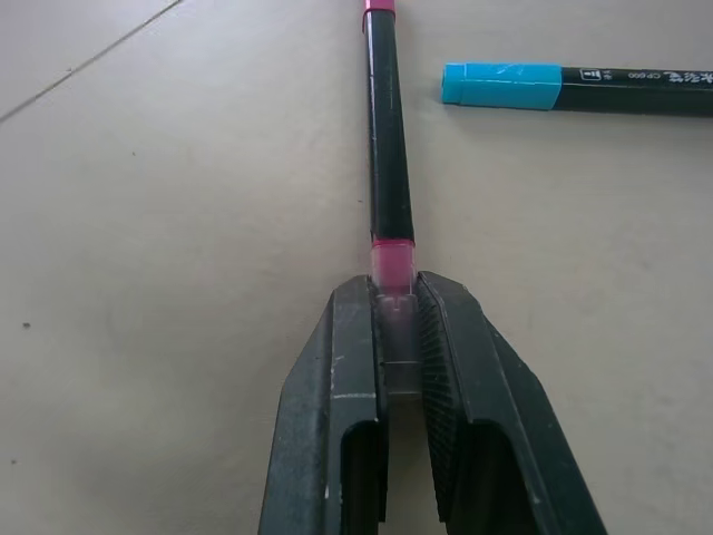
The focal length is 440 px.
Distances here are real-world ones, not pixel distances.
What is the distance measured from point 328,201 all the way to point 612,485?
87mm

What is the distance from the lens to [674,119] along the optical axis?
0.128 meters

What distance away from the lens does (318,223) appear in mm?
111

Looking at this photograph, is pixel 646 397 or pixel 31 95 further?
pixel 31 95

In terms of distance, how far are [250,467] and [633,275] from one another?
0.096m

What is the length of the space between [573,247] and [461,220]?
2.8cm

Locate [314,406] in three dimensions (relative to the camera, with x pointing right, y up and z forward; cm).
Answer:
(-0.6, -1.9, 6.2)

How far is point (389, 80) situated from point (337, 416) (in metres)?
0.097

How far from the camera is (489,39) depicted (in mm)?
141

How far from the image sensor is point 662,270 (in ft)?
0.348

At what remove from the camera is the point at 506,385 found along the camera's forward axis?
6.4 cm

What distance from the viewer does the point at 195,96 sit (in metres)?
0.135

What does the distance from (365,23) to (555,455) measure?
13.0 centimetres

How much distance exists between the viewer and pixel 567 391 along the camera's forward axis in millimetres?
94

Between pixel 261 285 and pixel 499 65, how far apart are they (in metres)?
0.091

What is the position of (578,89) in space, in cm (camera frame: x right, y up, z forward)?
(6.1, 5.1, 12.3)

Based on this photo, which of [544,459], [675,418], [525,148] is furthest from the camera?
[525,148]

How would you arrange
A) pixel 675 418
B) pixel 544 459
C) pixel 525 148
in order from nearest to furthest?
pixel 544 459 → pixel 675 418 → pixel 525 148

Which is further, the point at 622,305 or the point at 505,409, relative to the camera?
the point at 622,305

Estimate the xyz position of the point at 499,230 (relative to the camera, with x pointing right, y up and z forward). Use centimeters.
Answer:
(3.5, 1.0, 11.1)

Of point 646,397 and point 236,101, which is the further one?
point 236,101

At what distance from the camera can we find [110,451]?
0.281 ft

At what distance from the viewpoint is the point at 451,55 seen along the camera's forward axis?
138mm
